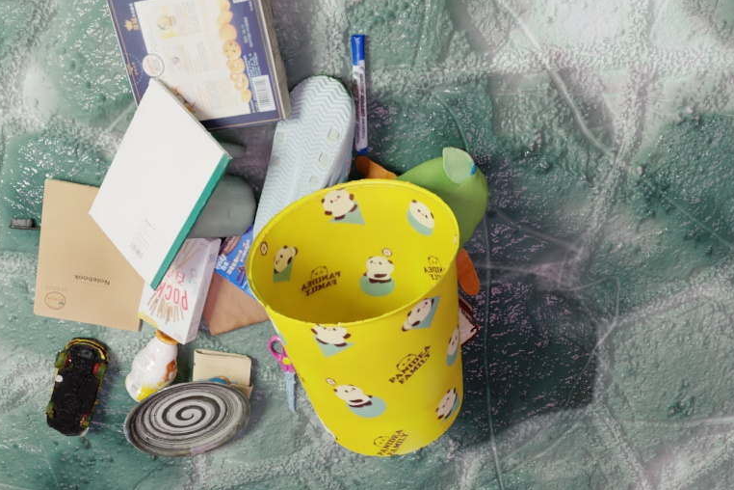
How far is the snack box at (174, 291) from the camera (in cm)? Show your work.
Edges: (206, 239), (178, 343)
Physical size across the line of sight ≈ 14.3 cm
Size in the image = sqrt((206 - 178)^2 + (343 - 239)^2) = 108 px
Focal length ≈ 880 px
Distance from the camera = focal length * physical size / size in the image = 880 * 14.3 / 108 = 116.5 cm
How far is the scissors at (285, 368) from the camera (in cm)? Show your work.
Edges: (270, 337), (295, 410)
Physical size across the line of sight ≈ 11.0 cm
Size in the image = sqrt((295 - 270)^2 + (410 - 337)^2) = 77 px
Distance from the camera = focal length * physical size / size in the image = 880 * 11.0 / 77 = 125.7 cm
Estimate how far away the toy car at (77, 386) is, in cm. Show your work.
Edges: (89, 338), (60, 433)
Physical size across the line of sight ≈ 14.1 cm
Size in the image = sqrt((89 - 60)^2 + (433 - 338)^2) = 99 px
Distance from the camera = focal length * physical size / size in the image = 880 * 14.1 / 99 = 125.3 cm
